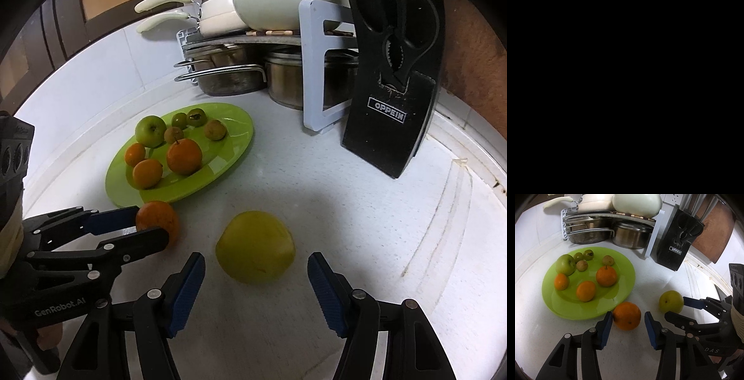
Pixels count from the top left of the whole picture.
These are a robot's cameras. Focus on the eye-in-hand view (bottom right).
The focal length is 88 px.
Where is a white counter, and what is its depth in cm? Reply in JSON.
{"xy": [626, 354], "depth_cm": 11.0}
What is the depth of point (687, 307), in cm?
18.9
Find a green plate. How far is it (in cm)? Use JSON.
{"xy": [628, 268], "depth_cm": 20.2}
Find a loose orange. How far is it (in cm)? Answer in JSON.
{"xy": [626, 315], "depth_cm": 11.3}
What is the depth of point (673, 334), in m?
0.068
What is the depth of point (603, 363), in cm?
9.4
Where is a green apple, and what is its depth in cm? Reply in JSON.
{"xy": [565, 264], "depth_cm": 14.2}
